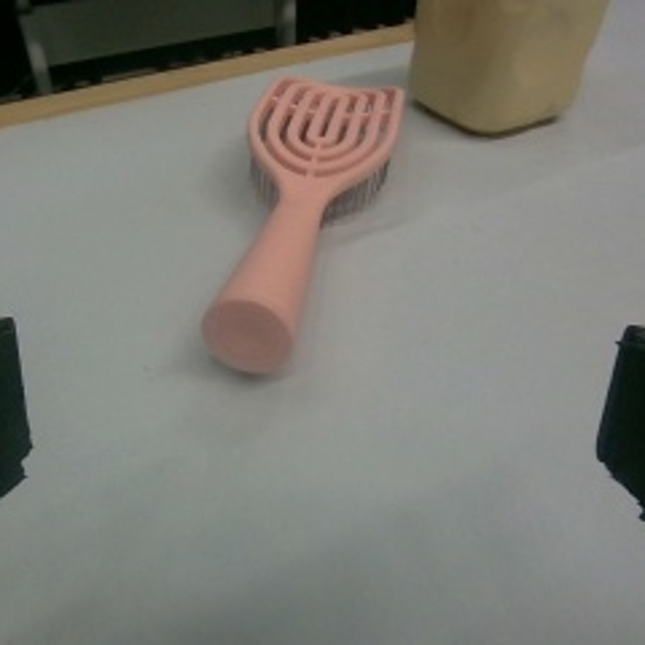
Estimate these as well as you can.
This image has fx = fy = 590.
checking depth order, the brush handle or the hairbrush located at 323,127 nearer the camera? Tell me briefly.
The closer one is the brush handle.

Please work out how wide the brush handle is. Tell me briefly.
Approximately 2.5 centimeters.

